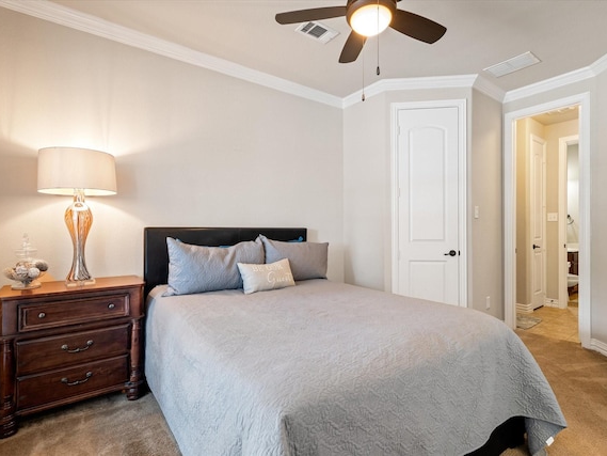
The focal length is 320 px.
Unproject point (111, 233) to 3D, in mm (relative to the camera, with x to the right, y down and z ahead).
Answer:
(-1428, 40, 2434)

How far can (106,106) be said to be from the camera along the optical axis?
2.44 metres

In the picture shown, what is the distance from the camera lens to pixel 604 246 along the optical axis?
9.37 feet

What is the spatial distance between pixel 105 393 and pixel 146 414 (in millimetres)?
327

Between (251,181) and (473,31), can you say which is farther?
(251,181)

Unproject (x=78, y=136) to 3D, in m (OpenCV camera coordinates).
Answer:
(-1.60, -0.65, 2.33)

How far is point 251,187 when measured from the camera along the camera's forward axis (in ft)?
10.3

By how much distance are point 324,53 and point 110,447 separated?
3.08m

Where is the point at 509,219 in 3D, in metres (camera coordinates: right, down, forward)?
(2.30, -0.10, 3.55)

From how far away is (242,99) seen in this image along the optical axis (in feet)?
10.1

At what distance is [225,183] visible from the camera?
298 cm

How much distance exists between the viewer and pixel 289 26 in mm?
2393

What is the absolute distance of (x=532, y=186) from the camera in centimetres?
428

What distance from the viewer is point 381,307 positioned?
6.16ft

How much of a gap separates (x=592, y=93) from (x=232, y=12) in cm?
328

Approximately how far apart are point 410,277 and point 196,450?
8.41 ft

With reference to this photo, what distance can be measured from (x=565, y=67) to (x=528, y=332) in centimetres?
268

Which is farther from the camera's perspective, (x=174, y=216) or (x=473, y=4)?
(x=174, y=216)

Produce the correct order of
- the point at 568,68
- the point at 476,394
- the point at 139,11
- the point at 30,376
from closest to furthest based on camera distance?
the point at 476,394
the point at 30,376
the point at 139,11
the point at 568,68

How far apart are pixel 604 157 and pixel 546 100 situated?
0.81m

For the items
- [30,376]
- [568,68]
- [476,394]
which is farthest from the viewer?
[568,68]

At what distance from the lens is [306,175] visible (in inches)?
139

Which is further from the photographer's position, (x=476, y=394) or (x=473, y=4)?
(x=473, y=4)
